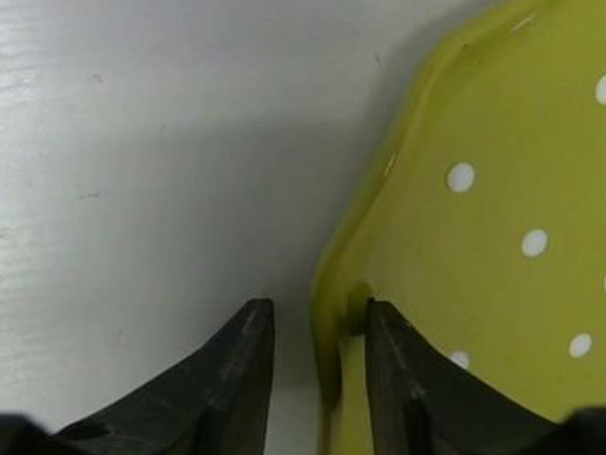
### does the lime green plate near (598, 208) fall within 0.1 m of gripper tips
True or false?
true

